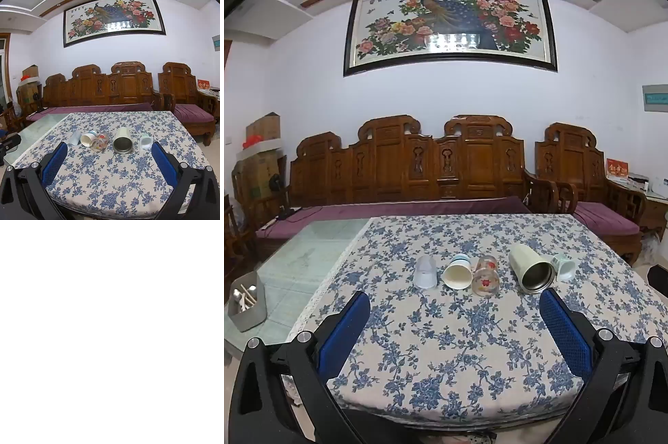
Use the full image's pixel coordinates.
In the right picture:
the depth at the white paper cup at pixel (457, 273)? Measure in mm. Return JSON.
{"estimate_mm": 490}
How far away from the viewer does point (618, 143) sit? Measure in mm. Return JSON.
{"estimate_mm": 1377}
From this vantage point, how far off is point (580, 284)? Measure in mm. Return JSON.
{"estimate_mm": 469}
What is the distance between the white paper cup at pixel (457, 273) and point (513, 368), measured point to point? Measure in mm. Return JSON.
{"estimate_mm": 259}
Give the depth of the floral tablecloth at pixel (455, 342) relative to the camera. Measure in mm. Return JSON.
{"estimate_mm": 353}
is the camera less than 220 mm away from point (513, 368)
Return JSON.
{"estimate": false}
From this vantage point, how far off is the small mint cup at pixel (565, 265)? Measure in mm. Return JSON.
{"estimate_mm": 492}
